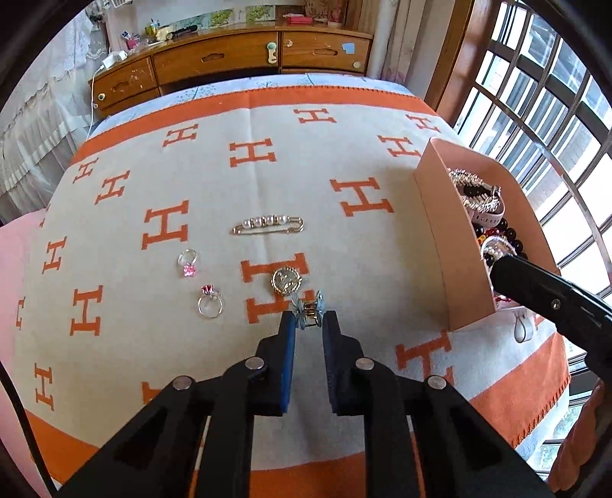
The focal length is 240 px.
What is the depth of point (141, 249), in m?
0.161
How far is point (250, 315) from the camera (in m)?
0.144
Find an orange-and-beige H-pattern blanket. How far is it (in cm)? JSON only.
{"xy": [111, 324], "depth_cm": 13.0}
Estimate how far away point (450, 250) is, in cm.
15.8
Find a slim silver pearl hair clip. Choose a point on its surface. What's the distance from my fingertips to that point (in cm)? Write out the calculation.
Where the fingertips would meet: at (304, 321), depth ≈ 13.1 cm
Slim silver pearl hair clip: at (275, 223), depth ≈ 17.6 cm
Forward = object depth - fingertip depth = 17.6 - 13.1 = 4.5 cm
Right of the fingertips ≈ -2.2 cm
Down from the fingertips ≈ -6.2 cm
Distance = √(forward² + right² + down²) = √(4.5² + (-2.2)² + (-6.2)²) = 8.0 cm
